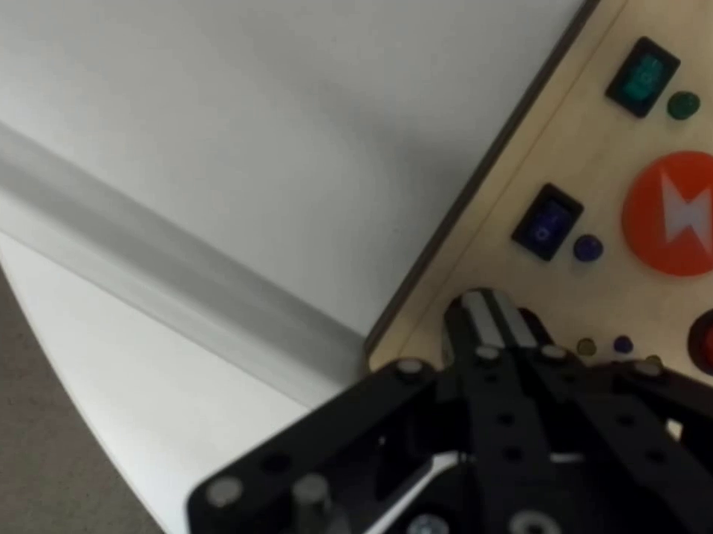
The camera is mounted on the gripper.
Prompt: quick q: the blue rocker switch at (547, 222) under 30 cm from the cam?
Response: yes

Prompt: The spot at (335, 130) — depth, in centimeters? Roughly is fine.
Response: 20 cm

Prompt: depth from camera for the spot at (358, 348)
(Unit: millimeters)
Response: 200 mm

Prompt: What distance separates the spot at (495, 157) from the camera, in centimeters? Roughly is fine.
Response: 17 cm

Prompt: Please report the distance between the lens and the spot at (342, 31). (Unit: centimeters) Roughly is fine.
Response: 19 cm

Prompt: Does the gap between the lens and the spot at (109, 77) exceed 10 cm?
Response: yes

